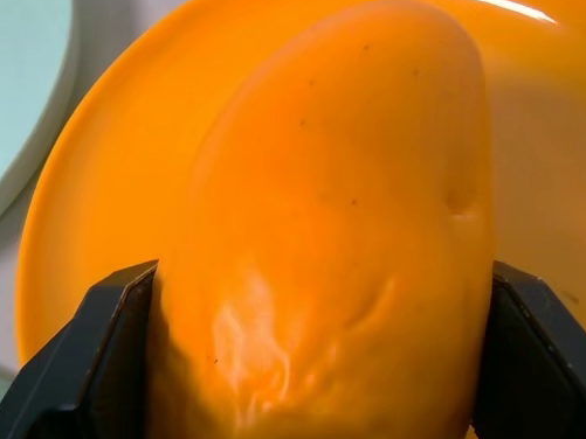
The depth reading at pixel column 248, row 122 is 7 centimetres.
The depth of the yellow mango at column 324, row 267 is 6 centimetres.
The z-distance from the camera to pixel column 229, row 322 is 6 centimetres.
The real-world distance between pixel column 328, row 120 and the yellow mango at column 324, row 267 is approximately 2 centimetres.
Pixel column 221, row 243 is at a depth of 7 centimetres.
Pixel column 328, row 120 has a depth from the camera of 7 centimetres.
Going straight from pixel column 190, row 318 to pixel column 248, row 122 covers 3 centimetres.
